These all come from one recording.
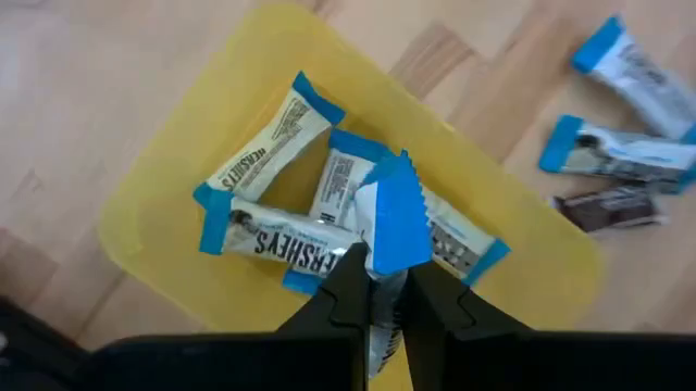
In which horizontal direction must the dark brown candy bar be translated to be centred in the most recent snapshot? left
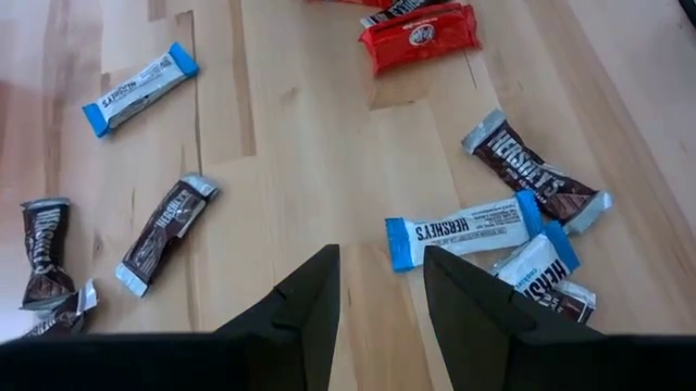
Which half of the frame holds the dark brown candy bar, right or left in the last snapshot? left
